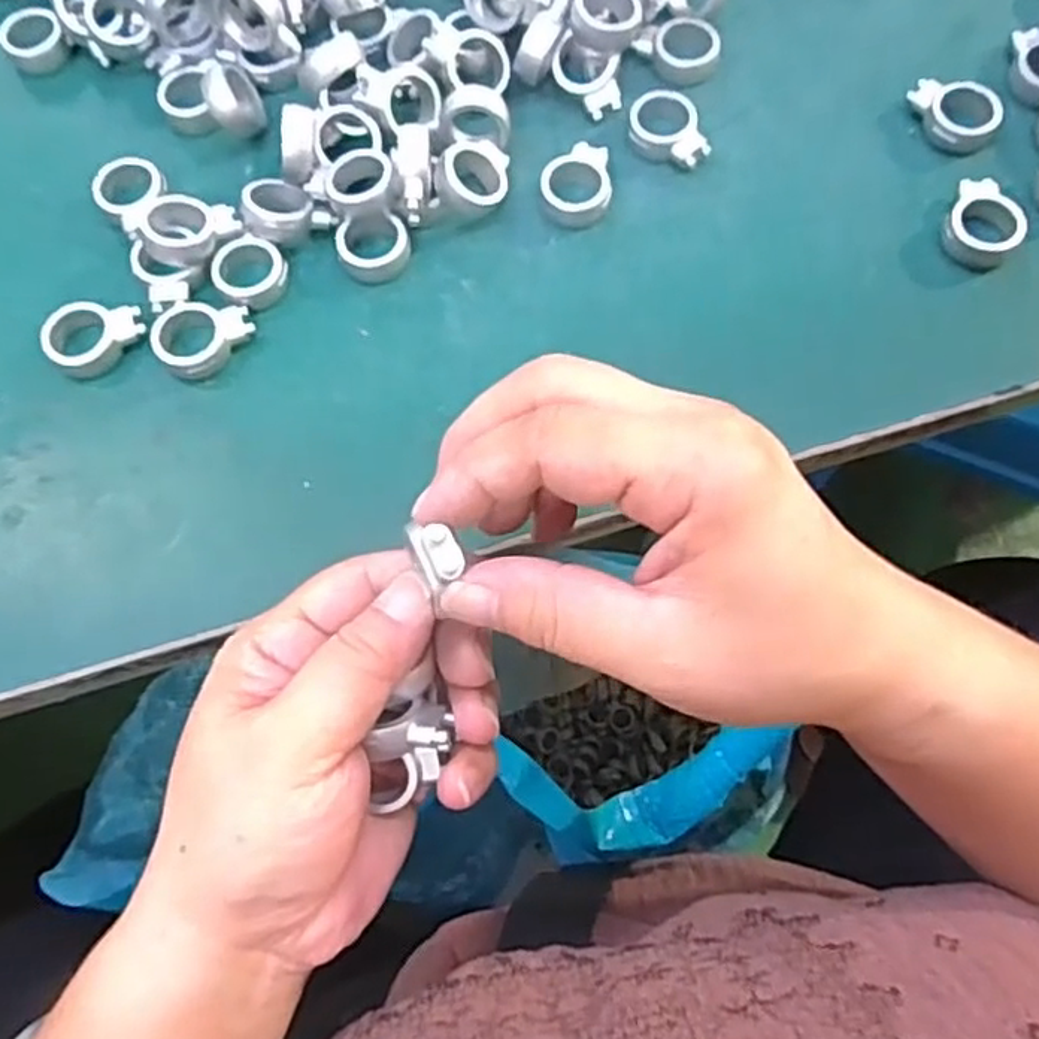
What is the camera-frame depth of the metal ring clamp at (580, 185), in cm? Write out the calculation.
Edge pixels: (578, 142), (578, 228)
Physical span parallel to the image plane ≈ 3.2 cm
Apparent span = 228 − 142 = 86 px
Focal length ≈ 890 px
Distance from the camera = focal length × physical span ÷ apparent span = 890 × 3.2 ÷ 86 = 33.1 cm
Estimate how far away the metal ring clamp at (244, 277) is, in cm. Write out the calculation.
Edge pixels: (209, 272), (288, 272)
Physical span parallel to the image plane ≈ 2.9 cm
Apparent span = 288 − 209 = 79 px
Distance from the camera = focal length × physical span ÷ apparent span = 890 × 2.9 ÷ 79 = 32.7 cm
